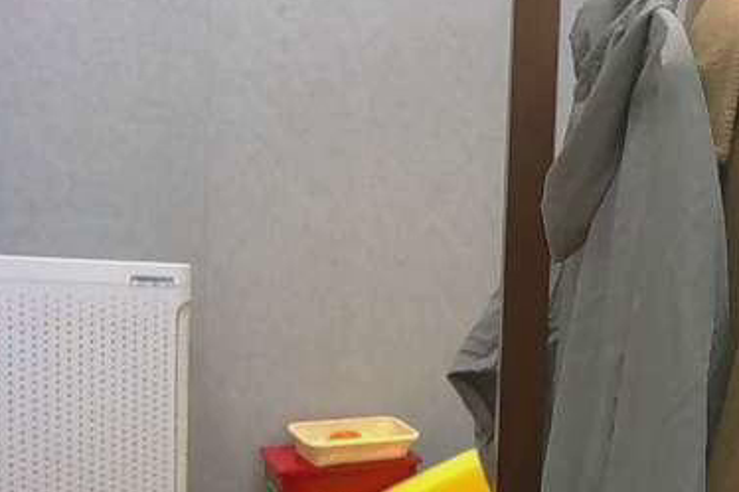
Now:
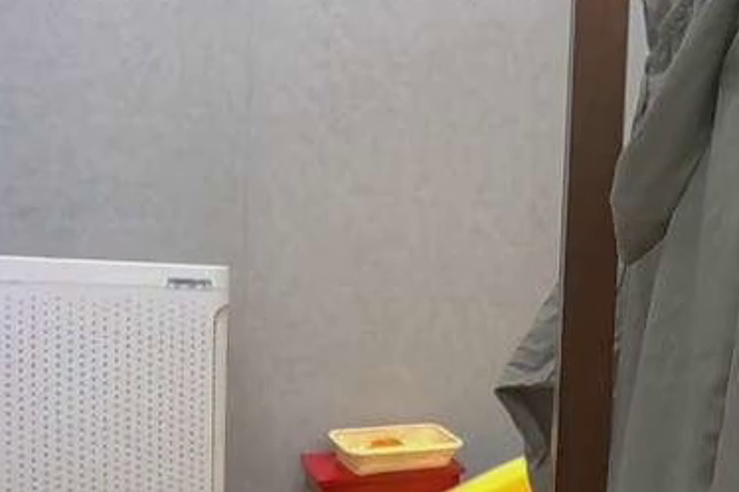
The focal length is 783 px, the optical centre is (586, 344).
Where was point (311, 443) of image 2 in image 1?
[271, 436]
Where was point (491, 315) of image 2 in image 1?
[446, 311]
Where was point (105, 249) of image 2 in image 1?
[64, 247]
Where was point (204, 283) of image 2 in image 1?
[167, 280]
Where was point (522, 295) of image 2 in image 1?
[476, 292]
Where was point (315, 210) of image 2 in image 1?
[273, 209]
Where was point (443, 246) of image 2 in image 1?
[399, 244]
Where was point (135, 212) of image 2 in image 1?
[94, 211]
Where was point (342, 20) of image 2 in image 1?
[299, 25]
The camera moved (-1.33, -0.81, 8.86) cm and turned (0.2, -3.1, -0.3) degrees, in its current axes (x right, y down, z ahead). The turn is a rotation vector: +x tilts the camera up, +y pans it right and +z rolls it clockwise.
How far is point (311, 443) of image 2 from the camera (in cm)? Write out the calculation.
Same point in image 1: (271, 436)
Lens distortion: small
Corrected for the turn = (271, 436) rotated by (-0.2, 3.1, 0.3) degrees = (319, 435)
Disparity in x = 319 − 311 = 8 px, too small to triangulate
Estimated depth ≈ 192.7 cm
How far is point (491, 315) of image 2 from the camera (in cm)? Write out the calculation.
Same point in image 1: (446, 311)
Lens distortion: small
Corrected for the turn = (446, 311) rotated by (-0.2, 3.1, 0.3) degrees = (490, 313)
Disparity in y = 313 − 315 = -2 px, too small to triangulate
Estimated depth ≈ 212.7 cm
